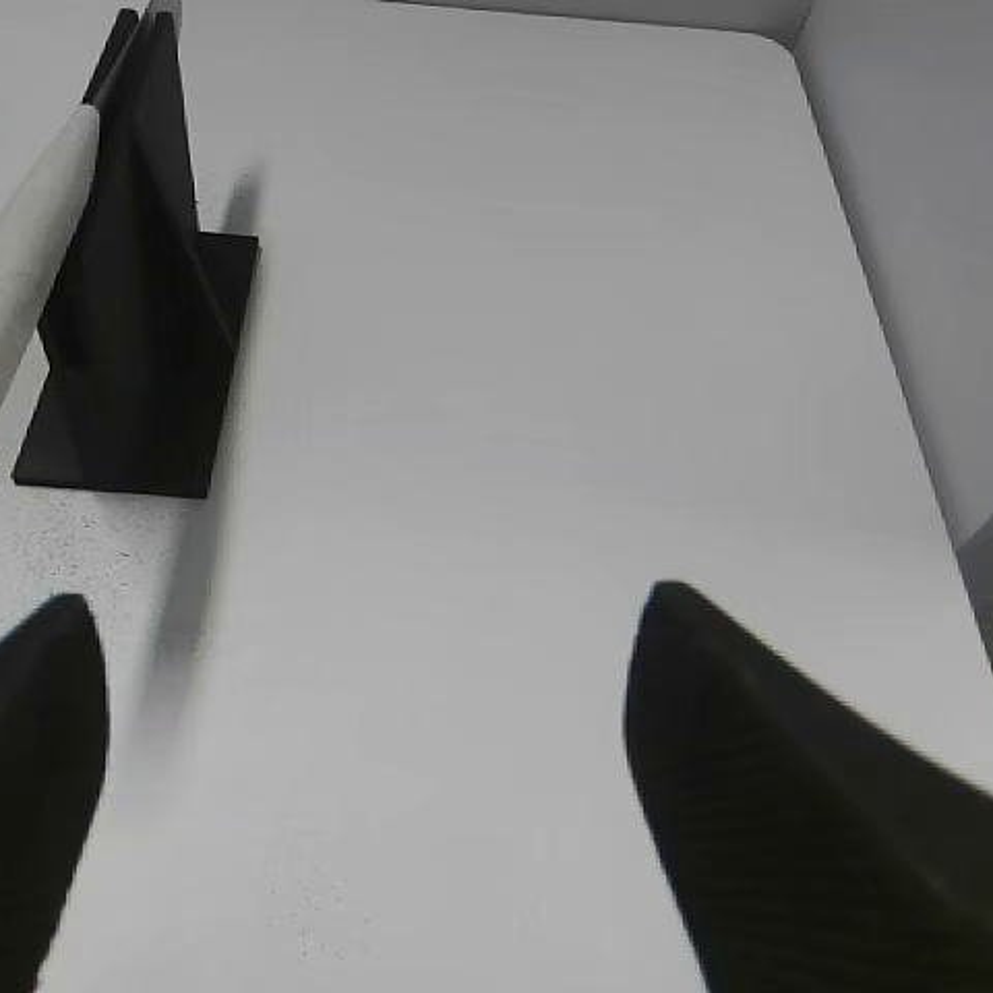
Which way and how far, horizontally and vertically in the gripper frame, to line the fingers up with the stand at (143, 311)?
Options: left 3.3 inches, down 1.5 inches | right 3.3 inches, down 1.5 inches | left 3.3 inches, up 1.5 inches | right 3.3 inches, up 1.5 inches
left 3.3 inches, down 1.5 inches
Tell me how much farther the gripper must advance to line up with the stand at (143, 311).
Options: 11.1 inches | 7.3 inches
11.1 inches
